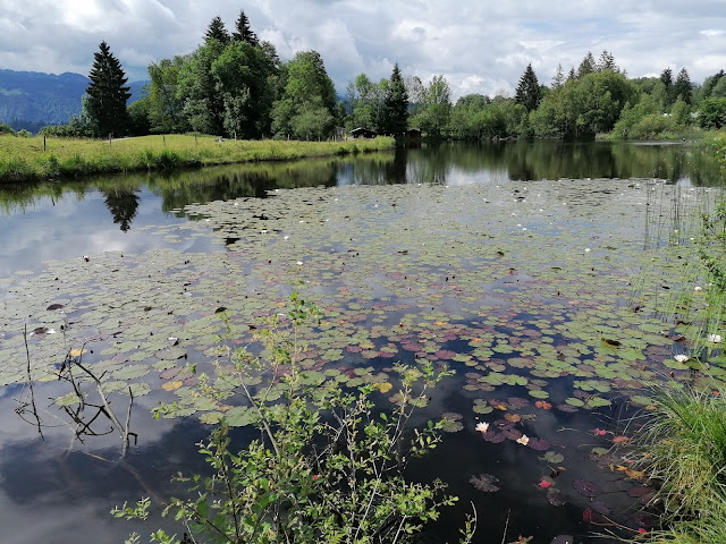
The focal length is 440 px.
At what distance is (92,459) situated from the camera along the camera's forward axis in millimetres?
3576

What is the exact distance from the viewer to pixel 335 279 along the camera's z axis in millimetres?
7285

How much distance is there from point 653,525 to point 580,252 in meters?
6.43

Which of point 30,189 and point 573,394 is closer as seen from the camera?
point 573,394

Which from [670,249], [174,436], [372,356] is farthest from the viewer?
[670,249]

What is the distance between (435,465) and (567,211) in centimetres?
1100

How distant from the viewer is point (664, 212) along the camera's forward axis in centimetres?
1197

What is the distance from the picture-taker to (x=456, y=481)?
10.5 ft

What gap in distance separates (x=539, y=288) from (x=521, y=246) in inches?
98.8

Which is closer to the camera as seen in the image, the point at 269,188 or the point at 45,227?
the point at 45,227

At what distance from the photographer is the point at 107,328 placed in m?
5.66

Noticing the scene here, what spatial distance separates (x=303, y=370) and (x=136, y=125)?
62500 mm

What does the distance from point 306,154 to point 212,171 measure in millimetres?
13503

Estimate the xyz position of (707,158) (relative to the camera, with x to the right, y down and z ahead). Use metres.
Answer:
(20.54, -6.80, 26.39)

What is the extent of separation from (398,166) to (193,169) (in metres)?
14.0

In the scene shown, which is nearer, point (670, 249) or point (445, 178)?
point (670, 249)

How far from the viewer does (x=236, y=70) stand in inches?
2012

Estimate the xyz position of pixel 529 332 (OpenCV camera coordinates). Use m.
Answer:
(1.99, 0.73, 5.29)

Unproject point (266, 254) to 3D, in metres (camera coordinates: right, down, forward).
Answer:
(-1.92, -0.35, 8.77)

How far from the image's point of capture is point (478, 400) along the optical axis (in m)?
4.08

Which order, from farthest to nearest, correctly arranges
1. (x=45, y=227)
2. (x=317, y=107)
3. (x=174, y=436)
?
(x=317, y=107) > (x=45, y=227) > (x=174, y=436)

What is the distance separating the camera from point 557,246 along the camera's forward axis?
8.92 metres

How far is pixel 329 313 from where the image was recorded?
235 inches
